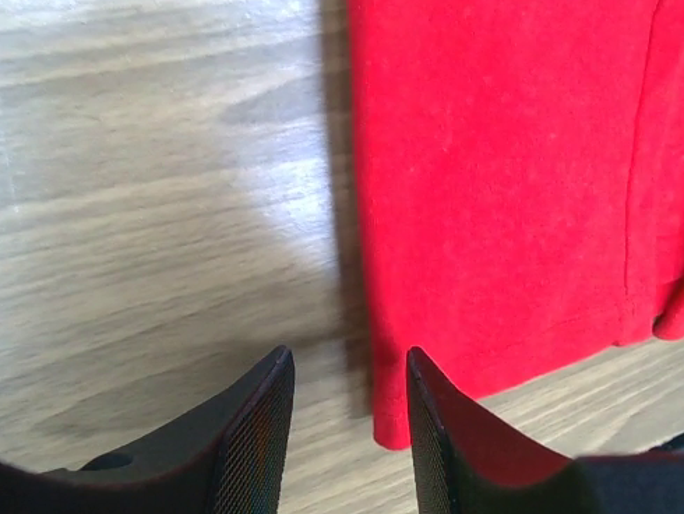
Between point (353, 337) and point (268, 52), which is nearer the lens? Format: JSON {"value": "point (268, 52)"}
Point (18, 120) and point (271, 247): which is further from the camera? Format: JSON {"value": "point (271, 247)"}
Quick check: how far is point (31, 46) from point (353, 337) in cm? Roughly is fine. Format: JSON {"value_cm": 11}
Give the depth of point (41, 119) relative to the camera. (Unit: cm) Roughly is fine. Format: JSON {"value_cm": 12}
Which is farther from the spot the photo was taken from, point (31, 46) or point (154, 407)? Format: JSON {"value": "point (154, 407)"}
